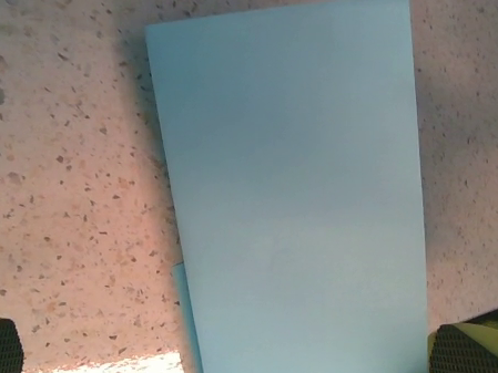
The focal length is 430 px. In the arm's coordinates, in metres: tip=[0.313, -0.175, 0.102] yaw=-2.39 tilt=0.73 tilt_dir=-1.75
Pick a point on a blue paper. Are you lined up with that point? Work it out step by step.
Blue paper: pixel (287, 105)
Spot straight below the gripper: (88, 257)
Error right in the picture: about 0.059 m
Error up in the picture: about 0.059 m
Picture right, in the arm's axes = (cos(yaw), sin(yaw)) = (cos(-2.39), sin(-2.39)) = (-0.731, -0.683)
Picture up, in the arm's axes = (-sin(yaw), cos(yaw)) = (0.683, -0.731)
Move = error right * picture right + error up * picture up = 0.059 * (-0.731, -0.683) + 0.059 * (0.683, -0.731) = (-0.003, -0.083) m
New position = tip + move = (0.313, -0.175) + (-0.003, -0.083) = (0.310, -0.258) m
Length of the move = sqrt((-0.003)^2 + (-0.083)^2) = 0.083 m
Lined up (within 0.02 m)? 0.083 >= 0.02, so no
